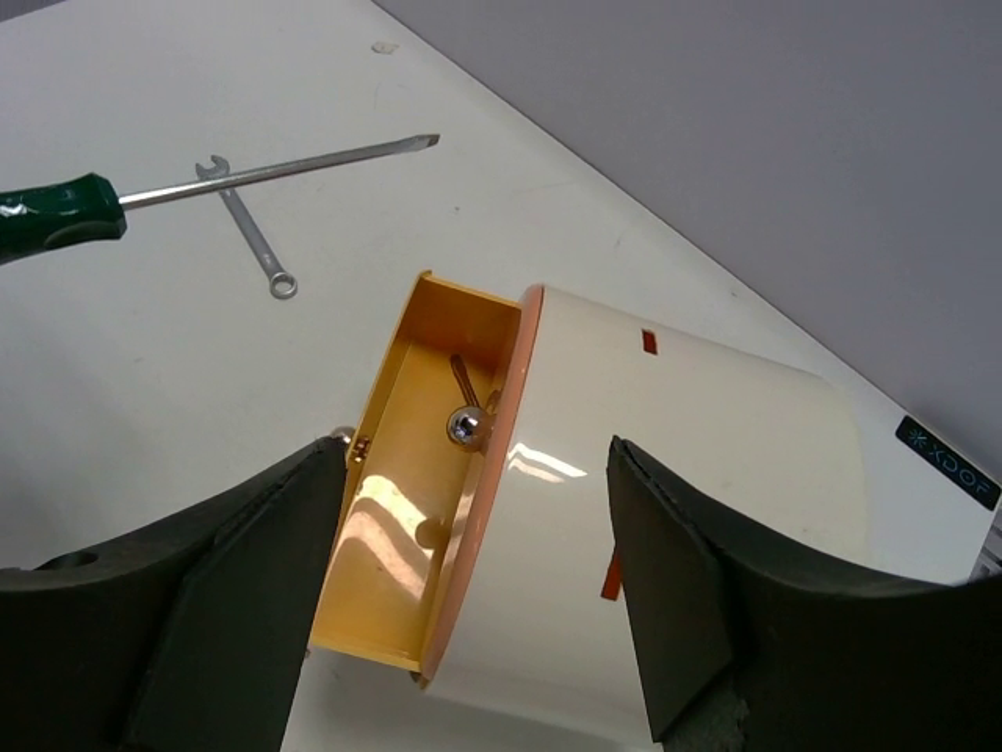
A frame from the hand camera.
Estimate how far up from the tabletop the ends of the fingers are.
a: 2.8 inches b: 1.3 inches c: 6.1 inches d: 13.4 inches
d
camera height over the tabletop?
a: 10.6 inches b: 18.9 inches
b
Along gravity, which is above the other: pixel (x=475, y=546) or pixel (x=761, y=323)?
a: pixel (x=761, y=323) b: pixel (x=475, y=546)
b
